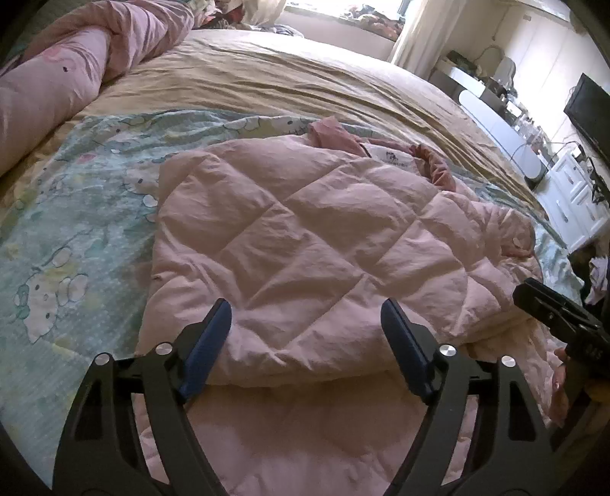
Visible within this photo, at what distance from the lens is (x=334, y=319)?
119mm

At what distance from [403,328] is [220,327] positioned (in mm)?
79

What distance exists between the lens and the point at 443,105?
2.550ft

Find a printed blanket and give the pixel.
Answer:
[76,228]

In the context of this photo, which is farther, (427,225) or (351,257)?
(427,225)

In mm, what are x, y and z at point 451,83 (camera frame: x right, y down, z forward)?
(1582, -1714, 1712)

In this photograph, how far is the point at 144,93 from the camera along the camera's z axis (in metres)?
0.33

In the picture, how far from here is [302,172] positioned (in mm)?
166

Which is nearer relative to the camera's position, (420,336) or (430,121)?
(420,336)

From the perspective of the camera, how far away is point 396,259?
0.14m

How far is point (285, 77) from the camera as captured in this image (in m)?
0.47

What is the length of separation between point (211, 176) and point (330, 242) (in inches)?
3.74

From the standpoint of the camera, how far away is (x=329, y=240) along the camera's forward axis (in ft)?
0.47

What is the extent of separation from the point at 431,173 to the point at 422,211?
187 mm

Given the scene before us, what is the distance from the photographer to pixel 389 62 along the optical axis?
70.30 inches

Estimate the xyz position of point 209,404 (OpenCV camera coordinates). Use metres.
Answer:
(-0.056, 0.095, 0.107)

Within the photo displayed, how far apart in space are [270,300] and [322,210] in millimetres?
67

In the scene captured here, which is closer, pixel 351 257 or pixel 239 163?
pixel 351 257
